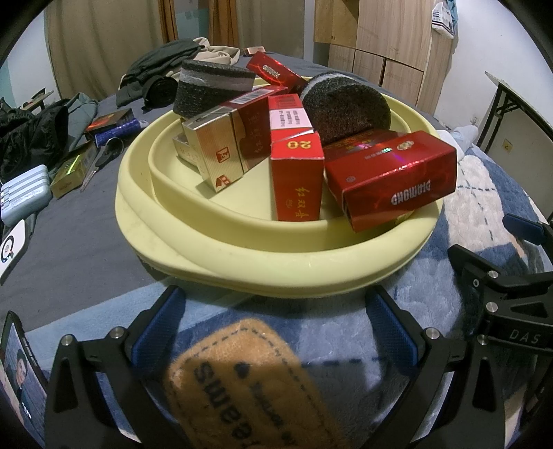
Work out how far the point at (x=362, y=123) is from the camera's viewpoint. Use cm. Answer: about 12.4cm
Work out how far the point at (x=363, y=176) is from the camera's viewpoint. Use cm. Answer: about 7.2cm
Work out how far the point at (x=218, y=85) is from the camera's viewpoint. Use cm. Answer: about 12.2cm
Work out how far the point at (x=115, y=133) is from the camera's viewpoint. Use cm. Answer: about 18.1cm
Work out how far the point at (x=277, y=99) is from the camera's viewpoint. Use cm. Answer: about 12.2cm
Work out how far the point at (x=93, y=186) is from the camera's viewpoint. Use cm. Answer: about 16.4cm
